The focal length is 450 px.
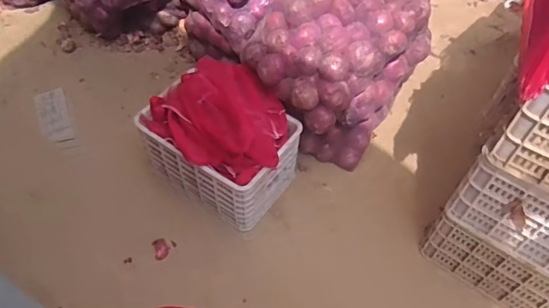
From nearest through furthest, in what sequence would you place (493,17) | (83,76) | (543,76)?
(543,76) → (83,76) → (493,17)

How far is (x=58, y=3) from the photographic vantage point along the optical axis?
2209 millimetres

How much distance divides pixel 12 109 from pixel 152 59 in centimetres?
64.9

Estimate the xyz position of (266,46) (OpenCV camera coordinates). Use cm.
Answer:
(-3.5, -35.6, 158.4)

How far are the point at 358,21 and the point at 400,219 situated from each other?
697mm

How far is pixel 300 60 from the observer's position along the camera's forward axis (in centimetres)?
152.4

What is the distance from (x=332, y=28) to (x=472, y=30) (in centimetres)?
104.1

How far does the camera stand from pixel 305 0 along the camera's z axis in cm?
152.0

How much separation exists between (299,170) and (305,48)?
0.49 metres

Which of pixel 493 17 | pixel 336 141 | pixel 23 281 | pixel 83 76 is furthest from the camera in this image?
pixel 493 17

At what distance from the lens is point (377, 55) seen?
5.003ft

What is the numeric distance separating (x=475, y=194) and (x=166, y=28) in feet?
5.23

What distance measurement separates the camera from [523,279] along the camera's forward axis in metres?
1.35

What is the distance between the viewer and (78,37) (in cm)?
219.0

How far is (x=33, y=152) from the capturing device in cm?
183.4

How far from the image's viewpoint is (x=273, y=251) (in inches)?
64.36

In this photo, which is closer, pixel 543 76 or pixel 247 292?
pixel 543 76

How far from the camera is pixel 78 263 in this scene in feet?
4.97

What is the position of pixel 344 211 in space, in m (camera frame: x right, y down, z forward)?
(0.256, 0.220, 1.704)

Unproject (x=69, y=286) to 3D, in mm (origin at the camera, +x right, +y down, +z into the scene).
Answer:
(-708, 456, 1474)

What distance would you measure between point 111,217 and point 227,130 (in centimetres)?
57.6

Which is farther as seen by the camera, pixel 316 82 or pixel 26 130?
pixel 26 130
